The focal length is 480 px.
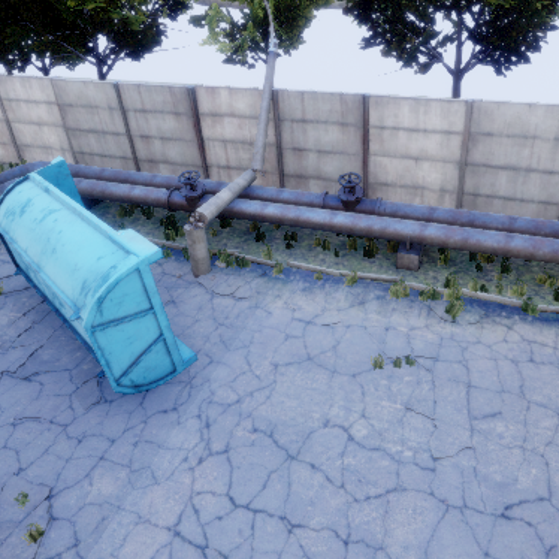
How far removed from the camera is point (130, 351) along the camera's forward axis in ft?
30.5

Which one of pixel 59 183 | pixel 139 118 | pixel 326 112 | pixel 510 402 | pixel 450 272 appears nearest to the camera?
pixel 510 402

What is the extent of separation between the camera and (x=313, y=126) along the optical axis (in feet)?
46.7

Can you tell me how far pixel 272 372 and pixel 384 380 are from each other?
222 centimetres

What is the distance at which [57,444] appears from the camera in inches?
366

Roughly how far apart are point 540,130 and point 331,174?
627 cm

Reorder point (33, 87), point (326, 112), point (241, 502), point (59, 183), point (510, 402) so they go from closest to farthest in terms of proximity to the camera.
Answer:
point (241, 502), point (510, 402), point (59, 183), point (326, 112), point (33, 87)

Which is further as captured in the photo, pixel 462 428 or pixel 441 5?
pixel 441 5

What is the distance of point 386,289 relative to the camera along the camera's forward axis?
11.8 metres

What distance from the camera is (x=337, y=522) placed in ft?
25.0

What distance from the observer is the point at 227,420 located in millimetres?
9270

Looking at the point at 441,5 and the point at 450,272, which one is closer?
the point at 450,272

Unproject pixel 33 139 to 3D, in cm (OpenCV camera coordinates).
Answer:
(-958, -565, 1937)

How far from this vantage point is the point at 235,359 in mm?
10457

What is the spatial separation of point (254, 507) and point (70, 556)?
256cm

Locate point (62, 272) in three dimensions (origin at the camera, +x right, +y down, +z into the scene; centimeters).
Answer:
(-398, -23, 951)

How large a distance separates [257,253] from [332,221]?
2.44 metres

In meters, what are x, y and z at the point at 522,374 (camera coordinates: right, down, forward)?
(4.77, 1.80, 9.29)

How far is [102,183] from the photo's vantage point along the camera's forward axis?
15.2 metres

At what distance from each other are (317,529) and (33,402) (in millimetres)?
5828

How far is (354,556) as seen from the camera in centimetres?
724

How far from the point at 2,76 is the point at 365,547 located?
1947cm

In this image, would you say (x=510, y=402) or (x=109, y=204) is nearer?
(x=510, y=402)
